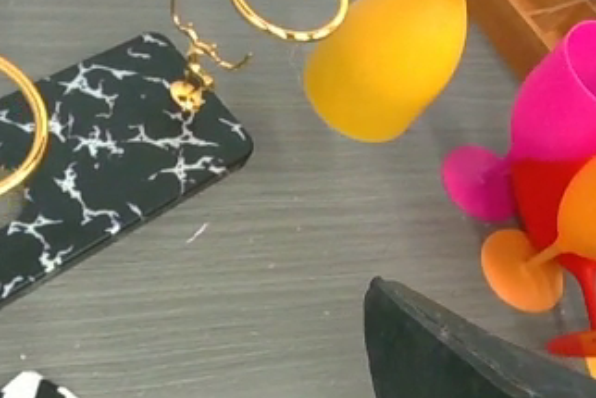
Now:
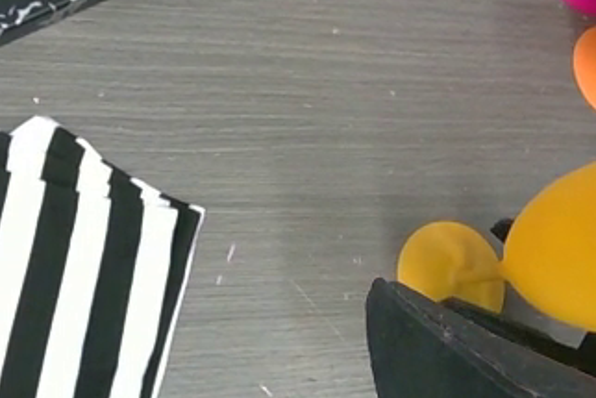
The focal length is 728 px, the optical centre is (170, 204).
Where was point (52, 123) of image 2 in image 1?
[37, 376]
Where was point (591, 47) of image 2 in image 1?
[495, 249]
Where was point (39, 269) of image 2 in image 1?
out of view
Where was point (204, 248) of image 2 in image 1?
out of view
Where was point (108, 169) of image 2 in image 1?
out of view
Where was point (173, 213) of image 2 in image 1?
out of view
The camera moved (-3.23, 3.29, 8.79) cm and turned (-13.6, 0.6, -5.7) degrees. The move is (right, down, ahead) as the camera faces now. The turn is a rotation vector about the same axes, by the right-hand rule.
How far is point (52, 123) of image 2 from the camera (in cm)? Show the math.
In image 1: (37, 376)
Lens distortion: small
With the camera's turn undone = (37, 376) rotated by (13.6, -0.6, 5.7) degrees = (25, 187)
Disparity in y = 187 - 123 = 64 px
Pixels from centre = 187 - 204 = -17 px
Depth = (focal length * move down - pixels from centre * move ahead) / disparity = (728 * 3.29 - (-17) * 8.79) / 64 = (2395.12 - (-149.43)) / 64 = 2544.55 / 64 = 39.8 cm
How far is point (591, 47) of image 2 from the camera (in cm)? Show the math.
In image 1: (495, 249)
Lens distortion: small
With the camera's turn undone = (495, 249) rotated by (13.6, -0.6, 5.7) degrees = (491, 107)
Disparity in x = 491 - 591 = -100 px
Pixels from centre = 491 - 170 = 321 px
Depth = (focal length * move right - pixels from centre * move ahead) / disparity = (728 * (-3.23) - 321 * 8.79) / (-100) = (-2351.44 - 2821.59) / (-100) = -5173.03 / (-100) = 51.7 cm
